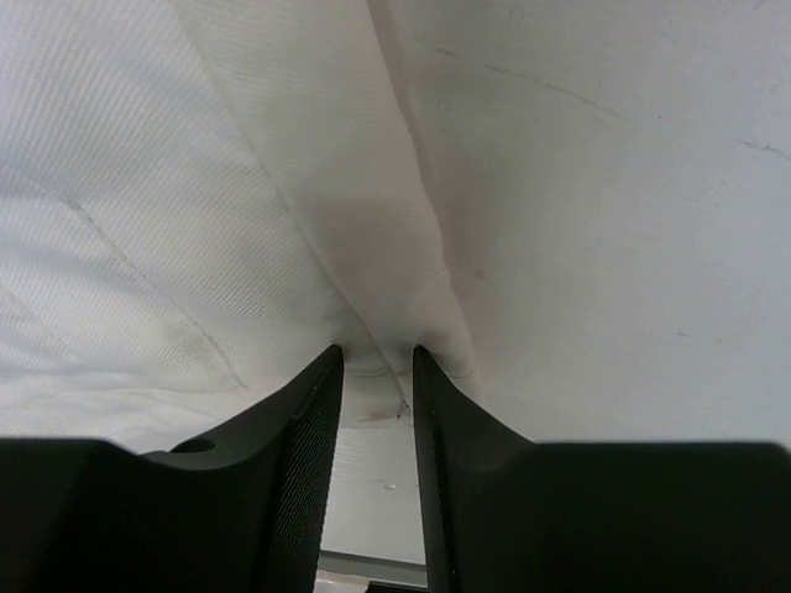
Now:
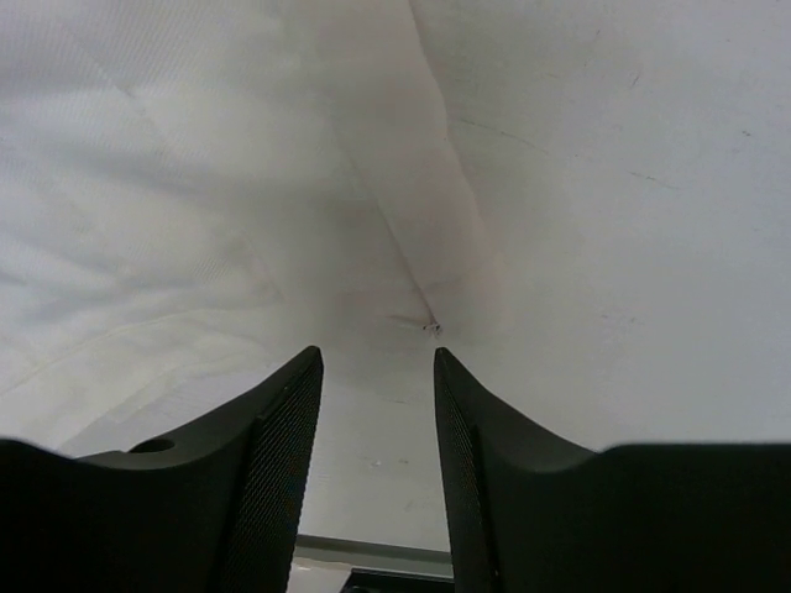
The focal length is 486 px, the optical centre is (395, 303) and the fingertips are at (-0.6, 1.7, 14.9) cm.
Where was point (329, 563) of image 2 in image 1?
[352, 576]
